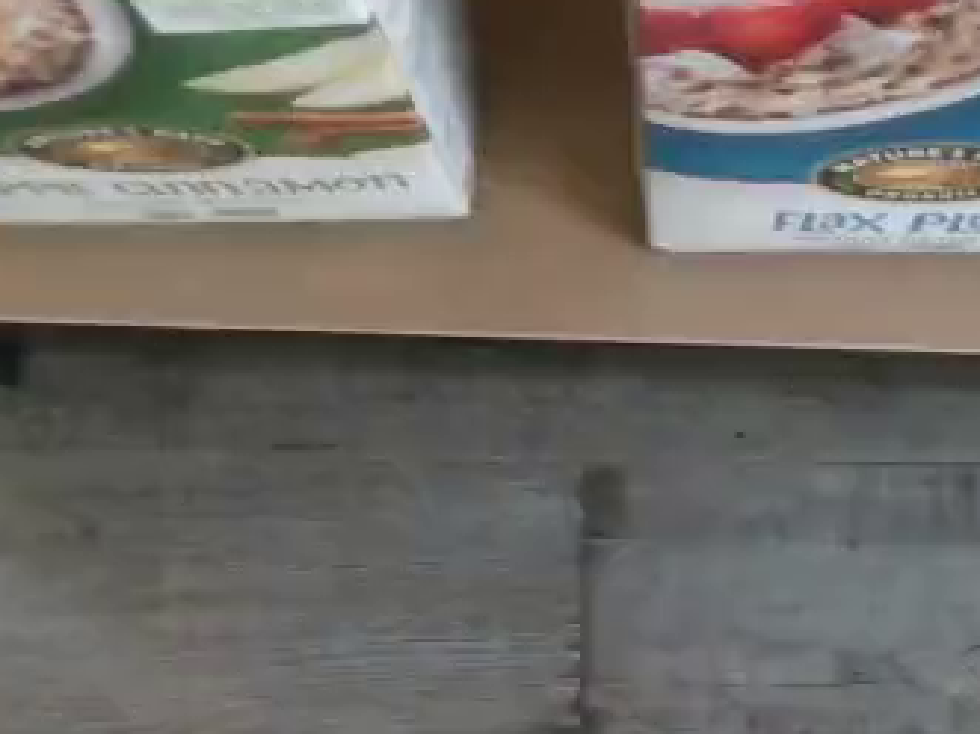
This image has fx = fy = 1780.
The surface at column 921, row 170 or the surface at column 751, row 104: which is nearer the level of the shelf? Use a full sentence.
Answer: The one that's lower is the surface at column 921, row 170.
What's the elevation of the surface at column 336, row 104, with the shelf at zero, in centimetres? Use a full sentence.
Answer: The surface at column 336, row 104 is 11.1 centimeters above the shelf.
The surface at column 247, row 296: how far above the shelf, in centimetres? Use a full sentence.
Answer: Measured up from the shelf, the surface at column 247, row 296 is at 0.0 centimeters.
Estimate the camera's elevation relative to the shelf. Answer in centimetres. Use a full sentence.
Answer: The camera is 45.8 centimeters above the shelf.
